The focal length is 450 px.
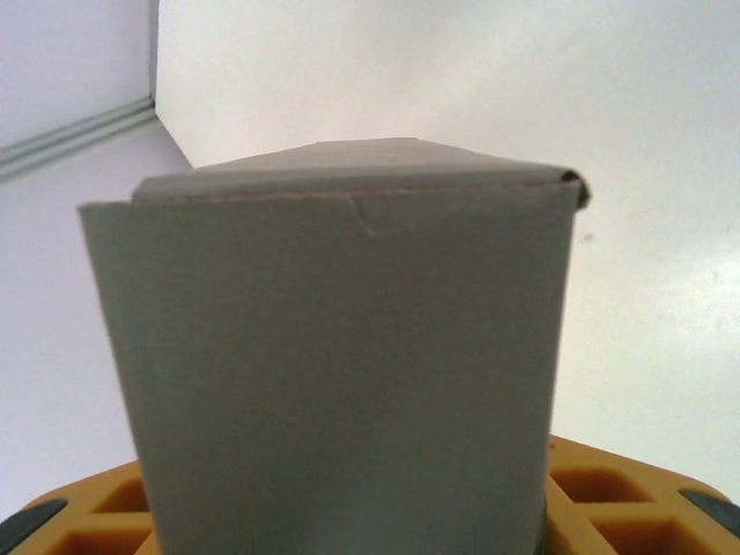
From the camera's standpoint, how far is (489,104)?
0.279 metres

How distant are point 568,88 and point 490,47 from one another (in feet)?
0.171

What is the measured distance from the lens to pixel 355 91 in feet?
1.192

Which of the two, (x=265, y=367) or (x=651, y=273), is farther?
(x=651, y=273)

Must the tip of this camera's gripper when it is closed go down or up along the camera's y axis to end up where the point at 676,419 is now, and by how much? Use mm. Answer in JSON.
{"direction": "down", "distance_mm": 61}

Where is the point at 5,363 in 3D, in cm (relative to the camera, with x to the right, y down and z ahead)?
(-51.5, 12.2, 62.7)

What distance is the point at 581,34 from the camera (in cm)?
21.9

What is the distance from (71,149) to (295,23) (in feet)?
1.811

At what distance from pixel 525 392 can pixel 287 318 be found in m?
0.029

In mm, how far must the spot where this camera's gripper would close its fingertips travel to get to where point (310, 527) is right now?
39

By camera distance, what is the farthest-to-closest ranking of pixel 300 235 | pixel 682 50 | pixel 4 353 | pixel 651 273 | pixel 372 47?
pixel 4 353 → pixel 372 47 → pixel 651 273 → pixel 682 50 → pixel 300 235

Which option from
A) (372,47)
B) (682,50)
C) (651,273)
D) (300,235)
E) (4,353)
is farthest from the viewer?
(4,353)

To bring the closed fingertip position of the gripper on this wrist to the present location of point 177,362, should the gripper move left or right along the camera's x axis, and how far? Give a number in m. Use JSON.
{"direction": "left", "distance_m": 0.023}

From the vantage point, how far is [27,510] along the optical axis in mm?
62

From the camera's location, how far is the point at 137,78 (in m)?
0.693

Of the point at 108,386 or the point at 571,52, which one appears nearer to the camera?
the point at 571,52

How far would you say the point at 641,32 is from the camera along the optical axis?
201mm

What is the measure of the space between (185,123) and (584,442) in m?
0.671

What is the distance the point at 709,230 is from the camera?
0.737 feet

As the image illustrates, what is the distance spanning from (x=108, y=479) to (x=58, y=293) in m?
0.746

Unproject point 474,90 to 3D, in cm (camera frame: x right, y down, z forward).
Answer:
(6.4, -11.6, 28.1)

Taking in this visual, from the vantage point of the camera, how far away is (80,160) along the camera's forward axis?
2.427 feet

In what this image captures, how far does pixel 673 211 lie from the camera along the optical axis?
23.2cm

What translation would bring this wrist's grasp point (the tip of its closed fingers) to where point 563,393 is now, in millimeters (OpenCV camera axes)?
(158, 62, 280)

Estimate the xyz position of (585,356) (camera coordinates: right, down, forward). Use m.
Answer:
(0.158, 0.059, 0.334)

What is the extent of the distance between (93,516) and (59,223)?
0.794 m

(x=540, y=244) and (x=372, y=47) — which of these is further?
(x=372, y=47)
